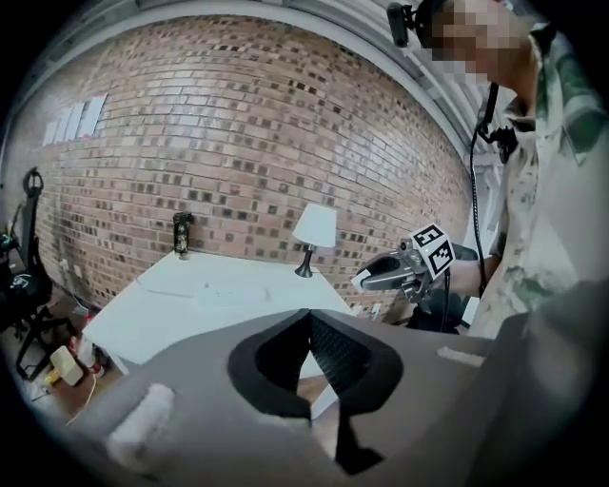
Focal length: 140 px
**Question:** Estimate depth: point [347, 294]. (Unit: m) Roughly is fine.
**Answer:** 1.03 m

**Question:** Estimate the camera's range to point [427, 184]. (Unit: m) Roughly is fine.
**Answer:** 1.02 m

**Question:** How far from point [287, 136] is point [347, 294]? (Unit: m) Roughly is fine.
**Answer:** 1.10 m

**Question:** Distance of point [287, 136] from the lens? (Unit: m) Roughly is fine.
**Answer:** 0.63 m

**Question:** How far away does point [408, 168] sit from the point where this was shot? (Unit: m) Roughly is fine.
**Answer:** 0.90 m

**Question:** does point [389, 309] exceed 3 m in distance from the camera
**Answer:** no

